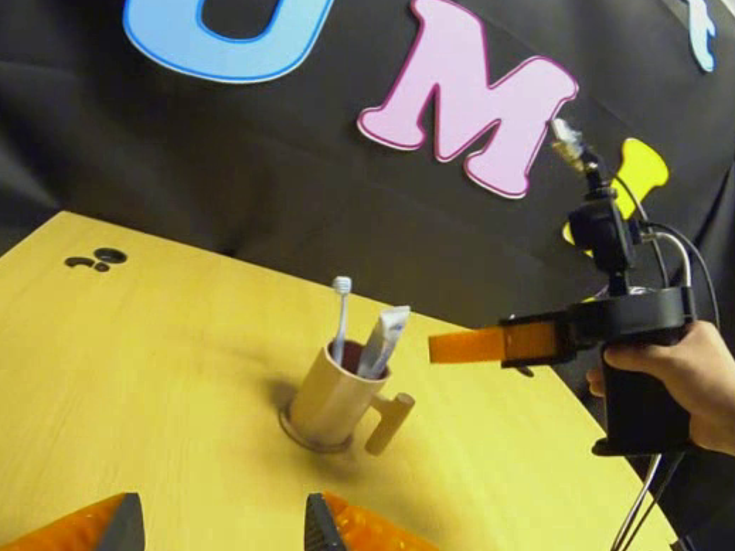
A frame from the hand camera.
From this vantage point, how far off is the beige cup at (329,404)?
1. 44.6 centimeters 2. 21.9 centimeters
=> 1
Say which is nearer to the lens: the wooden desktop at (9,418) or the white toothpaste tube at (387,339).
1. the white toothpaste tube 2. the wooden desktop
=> 2
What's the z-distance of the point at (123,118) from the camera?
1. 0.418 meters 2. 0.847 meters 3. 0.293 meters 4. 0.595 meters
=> 4
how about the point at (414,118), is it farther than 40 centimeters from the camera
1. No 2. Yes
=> 2
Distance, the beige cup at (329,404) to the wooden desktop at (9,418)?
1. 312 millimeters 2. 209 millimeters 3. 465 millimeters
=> 1
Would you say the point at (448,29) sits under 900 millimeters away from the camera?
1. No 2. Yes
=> 2
